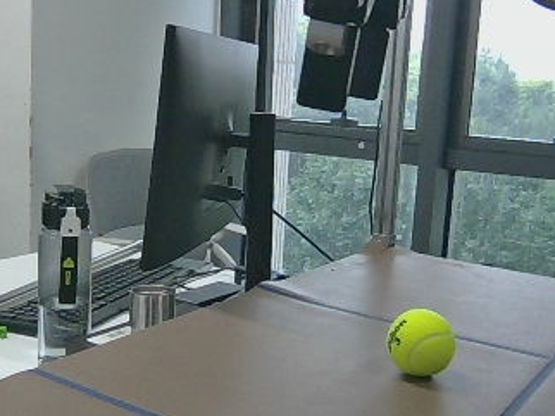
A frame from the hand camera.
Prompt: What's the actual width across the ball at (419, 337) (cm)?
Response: 6.5

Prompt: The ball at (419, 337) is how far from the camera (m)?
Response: 0.788

